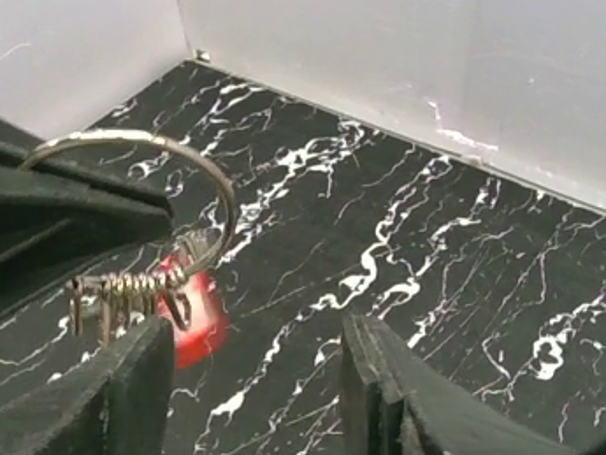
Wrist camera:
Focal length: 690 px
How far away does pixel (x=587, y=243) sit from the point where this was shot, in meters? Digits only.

0.625

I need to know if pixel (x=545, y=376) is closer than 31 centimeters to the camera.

No.

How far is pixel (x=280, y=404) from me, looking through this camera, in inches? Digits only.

20.8

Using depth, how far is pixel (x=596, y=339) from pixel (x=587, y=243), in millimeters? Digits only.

108

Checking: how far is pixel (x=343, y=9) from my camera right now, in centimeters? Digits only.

74.2

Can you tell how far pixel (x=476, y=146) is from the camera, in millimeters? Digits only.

727

